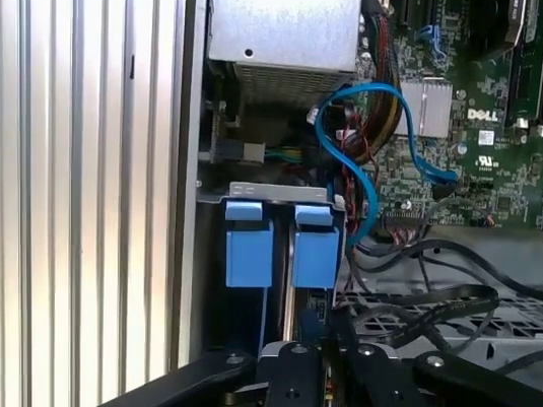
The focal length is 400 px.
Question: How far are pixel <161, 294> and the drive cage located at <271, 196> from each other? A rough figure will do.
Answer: 8 in

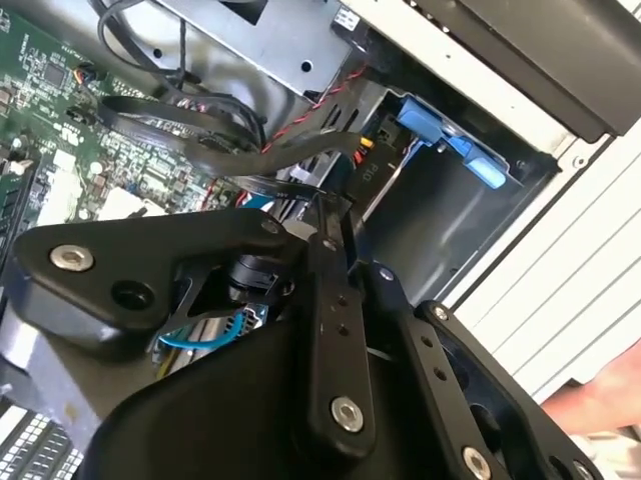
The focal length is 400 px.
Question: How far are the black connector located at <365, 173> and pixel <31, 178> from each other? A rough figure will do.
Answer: 11 in

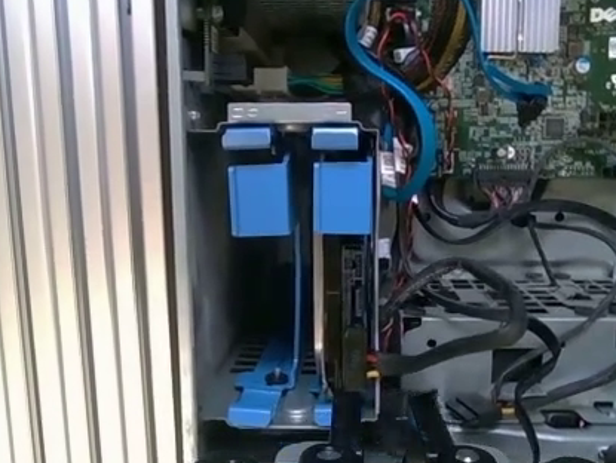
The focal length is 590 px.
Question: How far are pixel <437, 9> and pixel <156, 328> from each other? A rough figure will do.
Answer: 10 in

